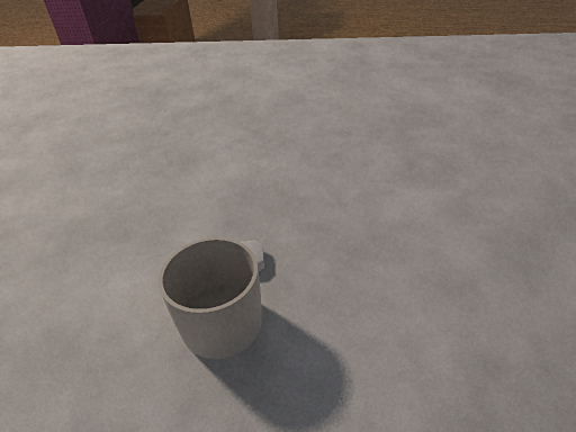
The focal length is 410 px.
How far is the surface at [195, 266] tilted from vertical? 2 deg.
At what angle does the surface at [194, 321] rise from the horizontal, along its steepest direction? 89 deg.
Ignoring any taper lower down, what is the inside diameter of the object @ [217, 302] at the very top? 5 centimetres.
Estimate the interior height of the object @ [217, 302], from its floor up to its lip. 4 centimetres.
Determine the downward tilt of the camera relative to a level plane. 41 deg.
